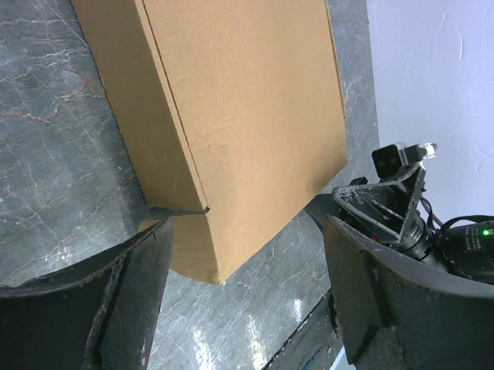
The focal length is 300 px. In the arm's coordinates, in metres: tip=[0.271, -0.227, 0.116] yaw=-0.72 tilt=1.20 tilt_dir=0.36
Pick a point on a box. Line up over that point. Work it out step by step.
Box: at (224, 92)
Spot straight below the gripper: (132, 222)
Error right in the picture: about 0.027 m
Error up in the picture: about 0.088 m
Picture right, in the arm's axes = (cos(yaw), sin(yaw)) = (cos(-0.72), sin(-0.72)) = (0.752, -0.659)
Picture up, in the arm's axes = (-sin(yaw), cos(yaw)) = (0.659, 0.752)
Move = error right * picture right + error up * picture up = 0.027 * (0.752, -0.659) + 0.088 * (0.659, 0.752) = (0.078, 0.048) m
Goal = tip + move = (0.271, -0.227) + (0.078, 0.048) = (0.349, -0.179) m
Distance to move = sqrt(0.078^2 + 0.048^2) = 0.092 m
Lined up already (within 0.02 m)? 0.092 >= 0.02, so no
